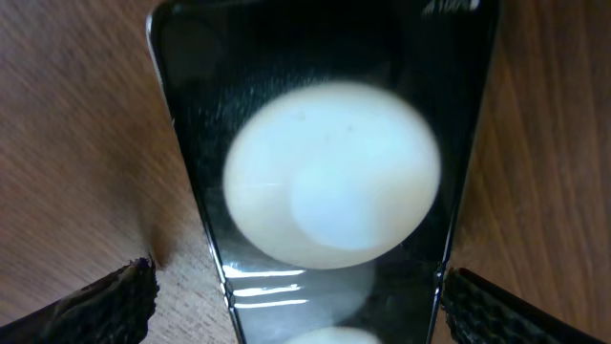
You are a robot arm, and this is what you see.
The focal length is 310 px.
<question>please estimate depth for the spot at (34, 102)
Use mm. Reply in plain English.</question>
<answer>From the lens, the spot at (34, 102) is about 76mm away.</answer>
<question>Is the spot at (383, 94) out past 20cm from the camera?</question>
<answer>no</answer>
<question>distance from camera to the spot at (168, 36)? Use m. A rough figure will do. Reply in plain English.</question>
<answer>The spot at (168, 36) lies at roughly 0.07m from the camera.</answer>
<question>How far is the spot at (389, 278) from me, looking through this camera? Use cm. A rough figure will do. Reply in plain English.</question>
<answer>Looking through the camera, the spot at (389, 278) is about 10cm away.</answer>
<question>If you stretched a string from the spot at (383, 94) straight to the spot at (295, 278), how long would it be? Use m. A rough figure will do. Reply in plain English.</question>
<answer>As the crow flies, the spot at (383, 94) to the spot at (295, 278) is 0.06m.</answer>
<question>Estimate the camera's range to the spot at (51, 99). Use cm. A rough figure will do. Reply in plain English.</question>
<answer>The spot at (51, 99) is at a depth of 8cm.</answer>
